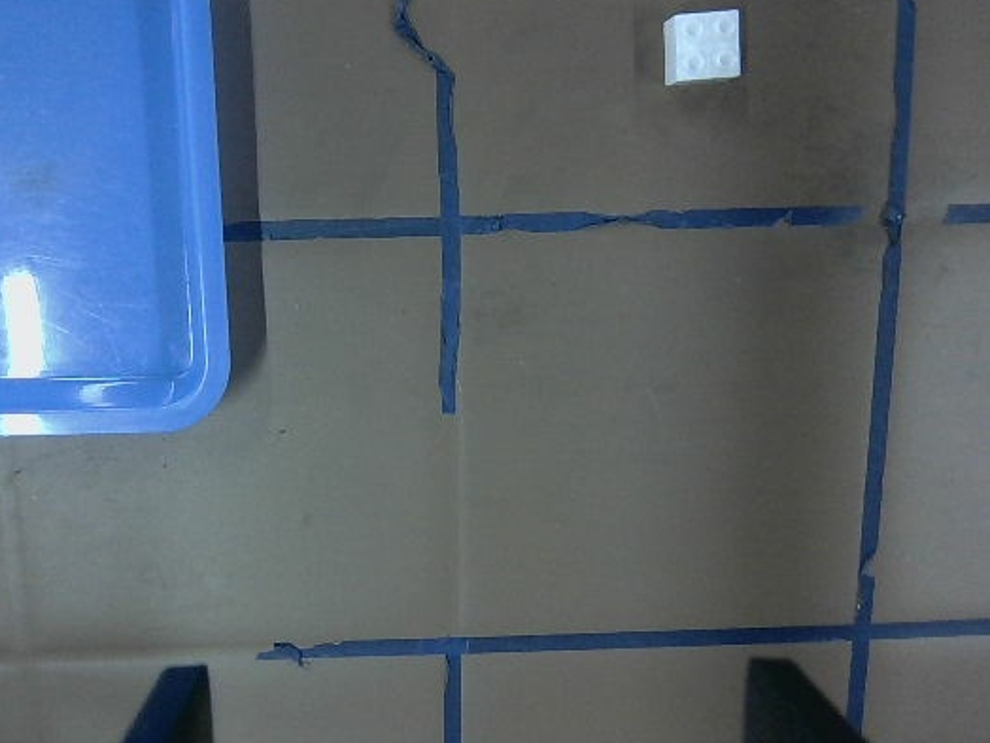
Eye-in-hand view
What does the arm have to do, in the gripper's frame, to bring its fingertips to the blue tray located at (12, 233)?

left: 222 mm, up: 99 mm and forward: 312 mm

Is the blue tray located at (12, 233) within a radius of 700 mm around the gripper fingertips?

yes

